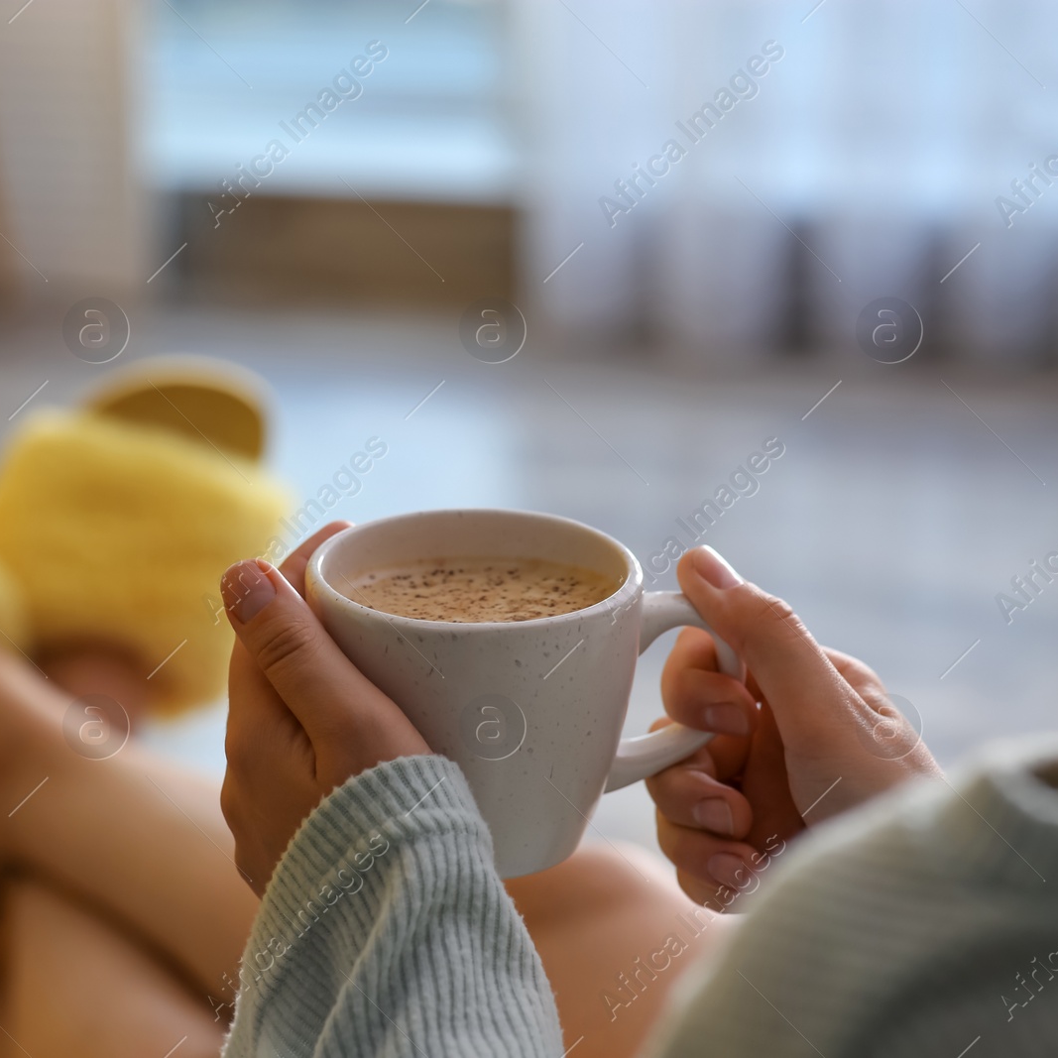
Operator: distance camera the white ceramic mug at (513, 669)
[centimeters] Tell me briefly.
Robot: Depth: 54.9 centimeters.
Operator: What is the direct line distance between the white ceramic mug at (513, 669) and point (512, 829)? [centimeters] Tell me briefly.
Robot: 4.7 centimeters or so.
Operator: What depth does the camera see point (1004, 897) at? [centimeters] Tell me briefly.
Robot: Somewhere near 40.5 centimeters.
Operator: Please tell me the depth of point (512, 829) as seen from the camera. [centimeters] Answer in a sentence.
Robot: It's 57.0 centimeters away.
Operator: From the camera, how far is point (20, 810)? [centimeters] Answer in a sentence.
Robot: That's 86.6 centimeters.
